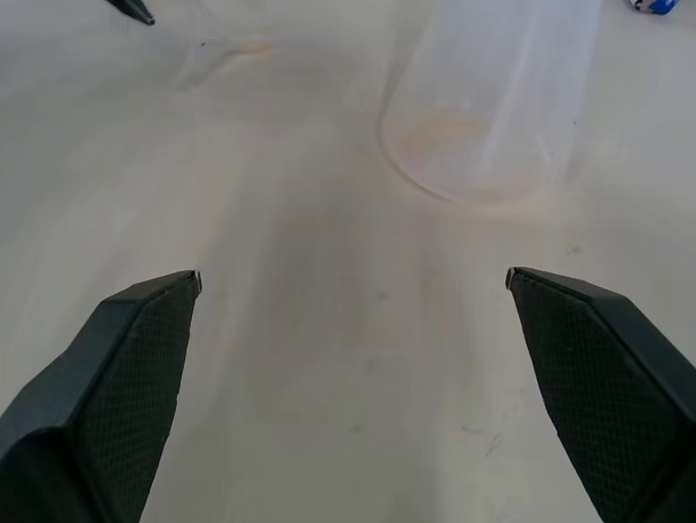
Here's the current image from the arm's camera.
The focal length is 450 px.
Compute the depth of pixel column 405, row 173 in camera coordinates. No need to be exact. 219 mm
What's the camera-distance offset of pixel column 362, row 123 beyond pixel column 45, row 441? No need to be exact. 190 mm
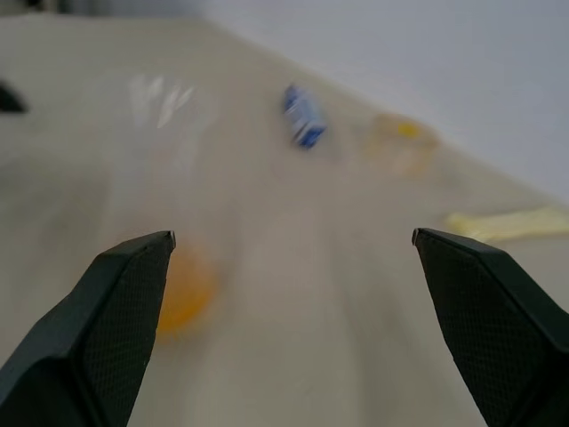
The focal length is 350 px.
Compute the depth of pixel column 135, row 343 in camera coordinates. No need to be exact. 73 mm
